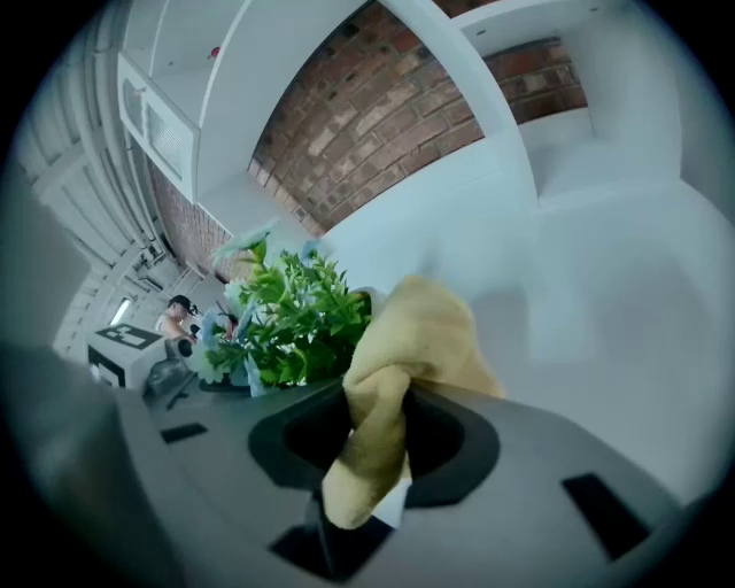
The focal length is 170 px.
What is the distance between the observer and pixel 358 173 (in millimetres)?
523

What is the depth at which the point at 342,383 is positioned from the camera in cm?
9.7

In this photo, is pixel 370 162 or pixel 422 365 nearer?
pixel 422 365

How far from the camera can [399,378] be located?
90mm

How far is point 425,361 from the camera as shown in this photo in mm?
92

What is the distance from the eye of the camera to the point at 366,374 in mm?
94

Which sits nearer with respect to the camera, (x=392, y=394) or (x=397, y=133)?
(x=392, y=394)

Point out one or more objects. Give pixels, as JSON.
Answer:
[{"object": "green leaves", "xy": [292, 323]}, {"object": "bunched yellow cloth", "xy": [404, 343]}]

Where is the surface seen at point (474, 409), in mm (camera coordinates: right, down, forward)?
(41, 47, 55)

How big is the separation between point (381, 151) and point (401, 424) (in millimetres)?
616

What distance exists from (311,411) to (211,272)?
3102mm

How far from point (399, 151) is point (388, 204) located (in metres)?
0.168

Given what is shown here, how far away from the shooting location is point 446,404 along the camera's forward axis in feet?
0.210

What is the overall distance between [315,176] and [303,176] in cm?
5.4

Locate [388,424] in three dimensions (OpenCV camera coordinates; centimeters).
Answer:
(0.9, 7.5, 8.4)

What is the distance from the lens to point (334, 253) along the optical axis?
28.03 inches

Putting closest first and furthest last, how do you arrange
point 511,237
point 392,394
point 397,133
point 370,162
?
point 392,394
point 511,237
point 397,133
point 370,162

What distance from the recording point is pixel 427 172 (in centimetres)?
39.7
